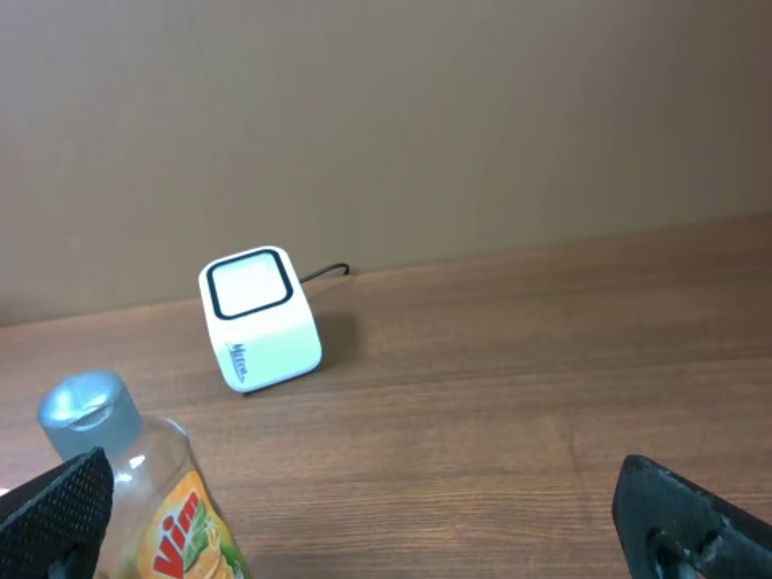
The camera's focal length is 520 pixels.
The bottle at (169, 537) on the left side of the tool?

yes

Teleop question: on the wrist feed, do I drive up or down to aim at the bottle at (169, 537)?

down

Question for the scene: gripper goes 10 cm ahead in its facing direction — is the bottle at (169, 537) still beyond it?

no

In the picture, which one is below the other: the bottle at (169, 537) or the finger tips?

the bottle at (169, 537)

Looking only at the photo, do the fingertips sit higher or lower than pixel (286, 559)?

higher

